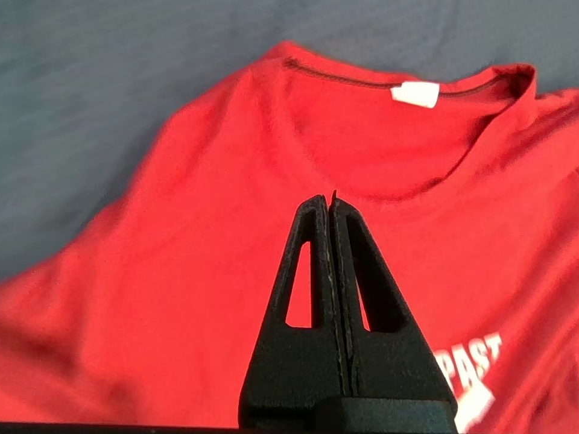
[INFO] the T-shirt near <195, 258> distance from the point at <453, 189>: 7.4 in
[INFO] nearer of the T-shirt near <195, 258> and the point at <303, 293>: the T-shirt near <195, 258>
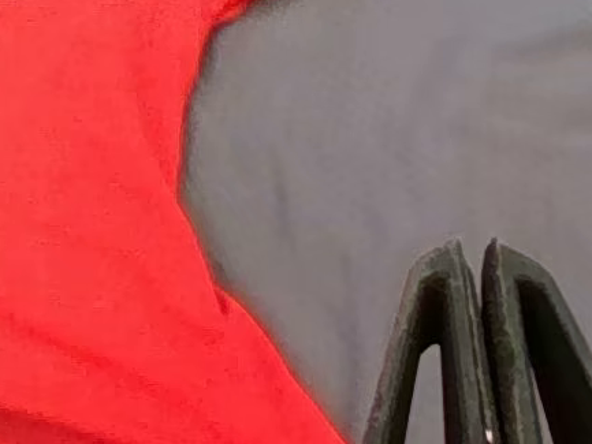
[INFO] the point at <494, 67> distance from the point at <498, 56>: 0.3 in
[INFO] nearer of the point at <297, 49> and the point at <341, 216>: the point at <341, 216>
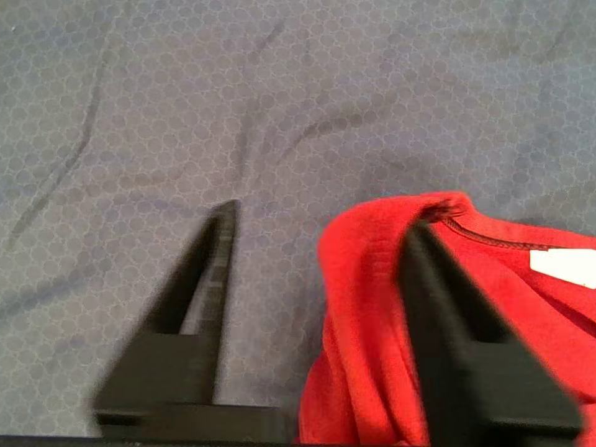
[INFO] the point at <589, 81> distance from the point at <201, 57>: 7.5 in
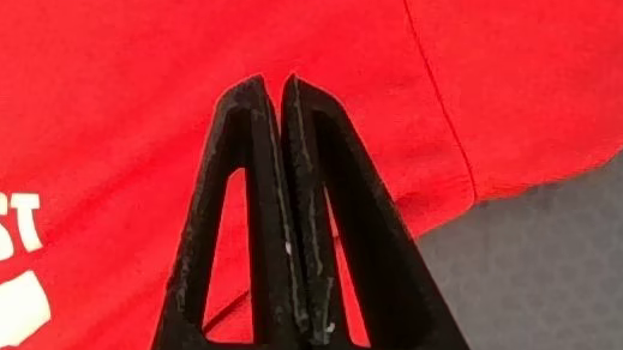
[INFO] the point at <263, 12> distance from the point at <519, 302>: 5.1 in
